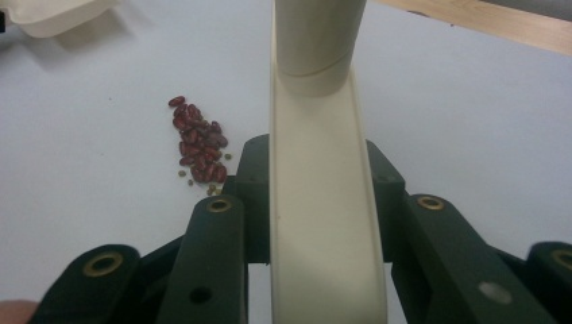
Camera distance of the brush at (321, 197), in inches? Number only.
2.9

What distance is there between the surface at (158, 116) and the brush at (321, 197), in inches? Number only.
9.5

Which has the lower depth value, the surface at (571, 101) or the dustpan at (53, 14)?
surface at (571, 101)

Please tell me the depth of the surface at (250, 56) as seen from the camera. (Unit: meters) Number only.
0.313

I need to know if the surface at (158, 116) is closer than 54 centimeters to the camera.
Yes.

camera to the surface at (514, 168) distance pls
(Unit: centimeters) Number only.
21.3

